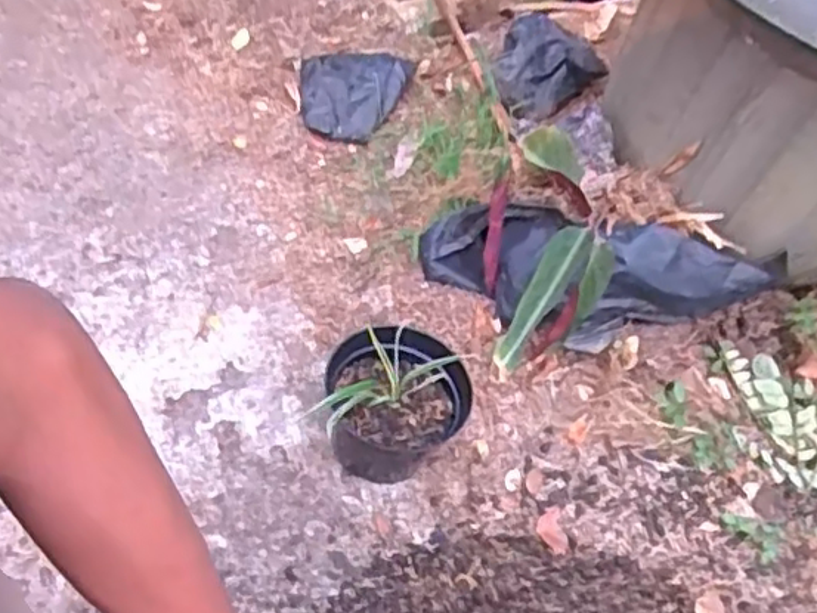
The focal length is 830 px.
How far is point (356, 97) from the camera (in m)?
1.07
